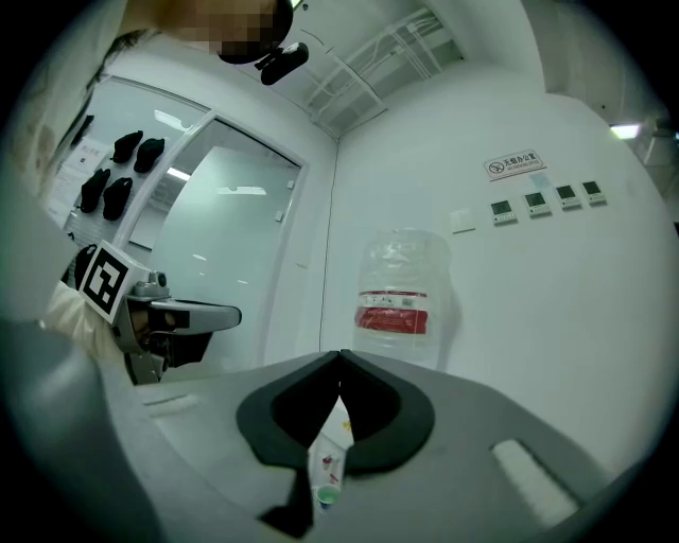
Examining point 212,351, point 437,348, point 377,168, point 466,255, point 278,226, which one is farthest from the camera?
point 278,226

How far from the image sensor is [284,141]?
3.983 ft

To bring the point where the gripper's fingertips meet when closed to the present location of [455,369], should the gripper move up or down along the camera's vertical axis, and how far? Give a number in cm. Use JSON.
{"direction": "down", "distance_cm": 26.6}

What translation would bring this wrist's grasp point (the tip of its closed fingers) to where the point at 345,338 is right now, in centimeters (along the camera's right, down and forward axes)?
(3.5, 29.3, 65.6)

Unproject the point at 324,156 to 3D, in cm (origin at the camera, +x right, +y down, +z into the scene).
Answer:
(-16.6, -120.5, 148.4)

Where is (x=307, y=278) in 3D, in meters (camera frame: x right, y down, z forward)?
(-0.243, 0.063, 1.170)

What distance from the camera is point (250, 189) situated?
1.073 m

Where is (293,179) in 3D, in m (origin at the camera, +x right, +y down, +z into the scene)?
(-0.421, -0.819, 1.308)

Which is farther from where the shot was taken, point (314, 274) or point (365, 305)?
point (314, 274)

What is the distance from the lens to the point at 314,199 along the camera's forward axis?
1.318 m

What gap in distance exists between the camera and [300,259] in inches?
45.75

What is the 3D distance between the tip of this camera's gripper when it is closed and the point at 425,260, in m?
0.360

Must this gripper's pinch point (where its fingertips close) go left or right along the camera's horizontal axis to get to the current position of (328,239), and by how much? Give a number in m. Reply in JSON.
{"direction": "left", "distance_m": 0.075}

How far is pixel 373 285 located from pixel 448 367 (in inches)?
14.83

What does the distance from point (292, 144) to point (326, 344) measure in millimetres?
1702

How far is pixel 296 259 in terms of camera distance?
1.141 meters

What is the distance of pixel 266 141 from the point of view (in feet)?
3.580

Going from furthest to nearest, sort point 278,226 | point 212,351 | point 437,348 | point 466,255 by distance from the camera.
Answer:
point 278,226, point 212,351, point 466,255, point 437,348

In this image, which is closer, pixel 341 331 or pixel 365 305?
pixel 365 305

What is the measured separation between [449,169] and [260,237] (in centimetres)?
123.2

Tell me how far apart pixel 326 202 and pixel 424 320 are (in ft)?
4.112

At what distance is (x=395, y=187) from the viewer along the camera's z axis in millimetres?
827

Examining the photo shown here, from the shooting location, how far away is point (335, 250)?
102.6cm

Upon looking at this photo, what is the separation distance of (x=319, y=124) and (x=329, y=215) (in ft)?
4.510

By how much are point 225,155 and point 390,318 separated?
157.3 cm

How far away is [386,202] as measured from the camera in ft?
2.756
